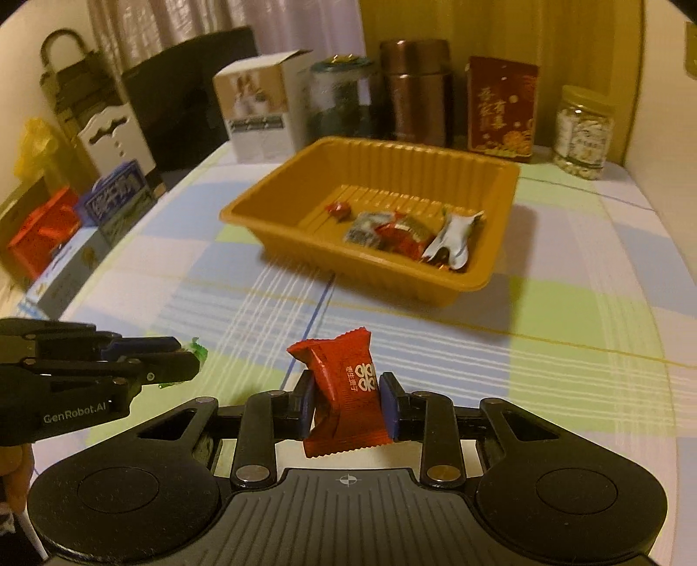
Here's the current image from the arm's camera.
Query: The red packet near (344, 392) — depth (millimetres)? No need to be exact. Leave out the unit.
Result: 128
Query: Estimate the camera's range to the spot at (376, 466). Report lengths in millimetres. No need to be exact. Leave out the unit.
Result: 201
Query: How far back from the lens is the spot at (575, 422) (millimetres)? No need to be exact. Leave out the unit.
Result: 191
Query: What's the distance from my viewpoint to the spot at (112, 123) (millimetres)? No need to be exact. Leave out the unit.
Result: 988
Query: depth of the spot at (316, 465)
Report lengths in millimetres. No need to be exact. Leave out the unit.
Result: 206
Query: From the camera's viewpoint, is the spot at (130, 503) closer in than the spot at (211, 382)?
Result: Yep.
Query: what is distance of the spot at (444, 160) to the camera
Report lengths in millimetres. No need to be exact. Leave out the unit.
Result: 351
